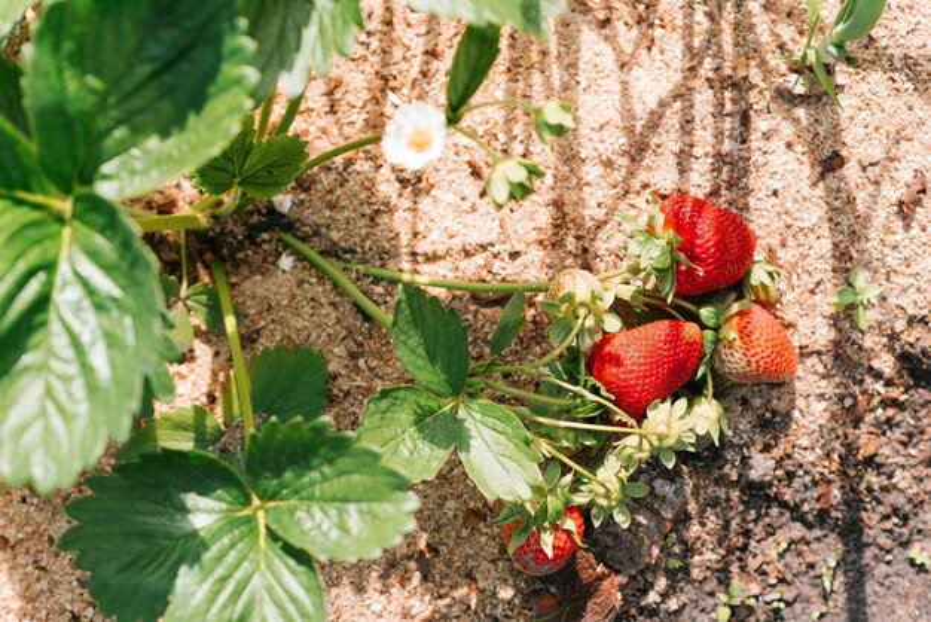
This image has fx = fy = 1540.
Along the camera's viewing axis, the green stem at (x=446, y=281) is 51.9 centimeters out.
The camera depth at the green strawberry leaf at (x=327, y=491) is 45.2 centimeters.
The estimated distance from the green stem at (x=446, y=281) to the red ripe strawberry at (x=646, y=362) is 7.2 centimeters.
